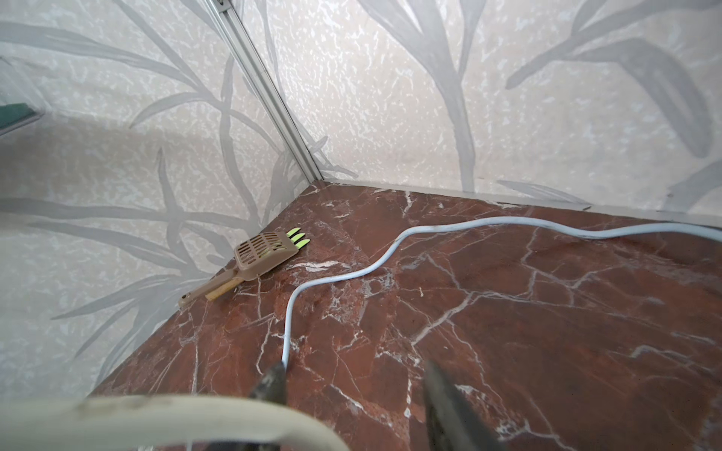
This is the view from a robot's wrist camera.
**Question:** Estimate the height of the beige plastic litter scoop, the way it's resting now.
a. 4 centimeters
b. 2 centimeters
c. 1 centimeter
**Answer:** a.

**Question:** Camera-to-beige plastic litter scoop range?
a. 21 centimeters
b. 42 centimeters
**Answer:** b.

